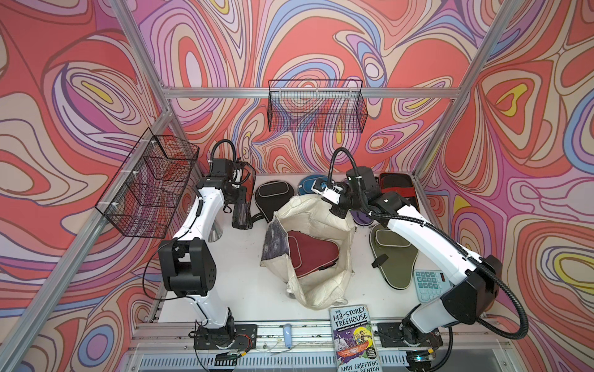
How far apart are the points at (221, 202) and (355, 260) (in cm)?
58.0
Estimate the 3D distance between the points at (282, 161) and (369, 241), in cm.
59.0
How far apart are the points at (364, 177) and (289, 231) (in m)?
0.474
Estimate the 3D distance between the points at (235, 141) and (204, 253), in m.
0.748
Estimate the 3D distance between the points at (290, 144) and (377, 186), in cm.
63.7
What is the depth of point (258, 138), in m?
1.091
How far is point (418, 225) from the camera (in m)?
0.498
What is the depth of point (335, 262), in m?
0.895
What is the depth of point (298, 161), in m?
1.210
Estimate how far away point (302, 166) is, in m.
1.236
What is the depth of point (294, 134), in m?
1.092
